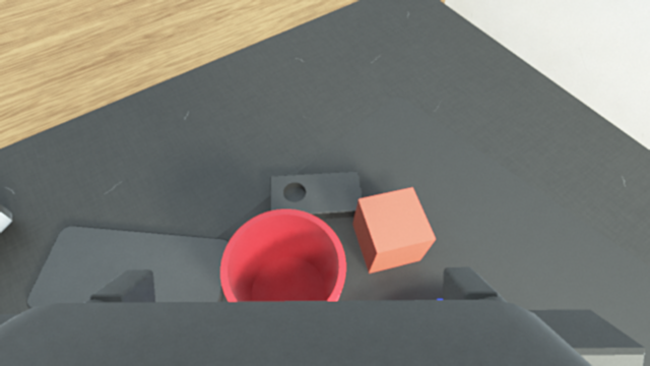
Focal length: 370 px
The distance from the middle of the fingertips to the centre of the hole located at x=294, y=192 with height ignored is 133mm.
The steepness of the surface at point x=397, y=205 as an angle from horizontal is 0°.
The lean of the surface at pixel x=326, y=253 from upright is 5°.
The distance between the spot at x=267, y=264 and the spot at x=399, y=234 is 111mm.
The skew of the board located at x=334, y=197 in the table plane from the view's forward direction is 81°.
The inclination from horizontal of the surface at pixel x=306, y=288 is 0°.
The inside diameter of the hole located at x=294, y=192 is 21mm.
